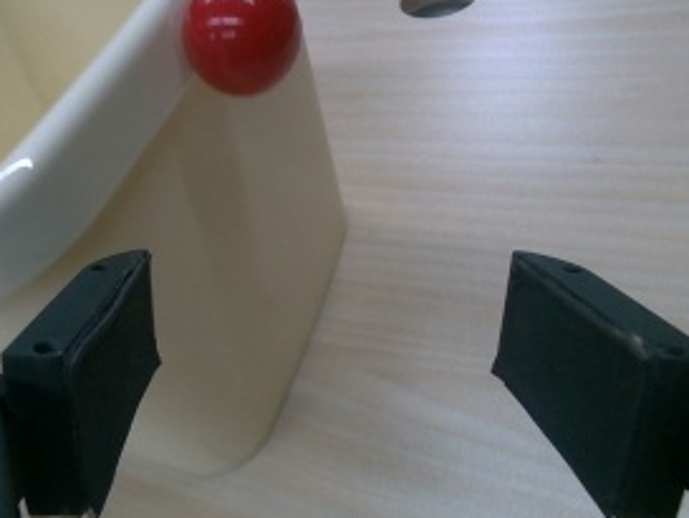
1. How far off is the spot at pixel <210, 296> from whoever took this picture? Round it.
The spot at pixel <210, 296> sits about 16 cm away.
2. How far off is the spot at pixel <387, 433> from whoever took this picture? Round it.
The spot at pixel <387, 433> sits about 20 cm away.
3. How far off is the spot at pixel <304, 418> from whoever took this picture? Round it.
The spot at pixel <304, 418> sits about 21 cm away.
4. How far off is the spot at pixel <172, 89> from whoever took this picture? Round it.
The spot at pixel <172, 89> sits about 12 cm away.
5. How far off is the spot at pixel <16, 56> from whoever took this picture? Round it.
The spot at pixel <16, 56> sits about 23 cm away.
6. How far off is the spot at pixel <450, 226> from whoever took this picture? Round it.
The spot at pixel <450, 226> sits about 25 cm away.
